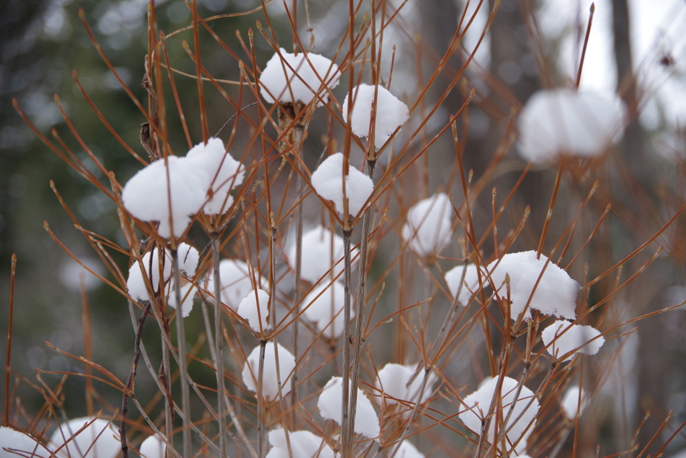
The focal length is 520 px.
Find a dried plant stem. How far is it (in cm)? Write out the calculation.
Pixel: (297, 298)
Endpoints: (295, 428), (297, 129)
Size in pixels = √((297 − 295)² + (428 − 129)²) = 299 px
True size ≈ 23.7 cm
Distance from the camera = focal length × true size ÷ size in pixels = 520 × 23.7 ÷ 299 = 41.2 cm
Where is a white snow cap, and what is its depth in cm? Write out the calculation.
Pixel: (569, 123)
Endpoints: (519, 133), (624, 114)
Size in pixels = √((624 − 519)² + (133 − 114)²) = 107 px
True size ≈ 9.0 cm
Distance from the camera = focal length × true size ÷ size in pixels = 520 × 9.0 ÷ 107 = 43.7 cm
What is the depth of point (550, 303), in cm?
34.0
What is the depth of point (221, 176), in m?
0.34
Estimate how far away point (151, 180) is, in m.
0.30
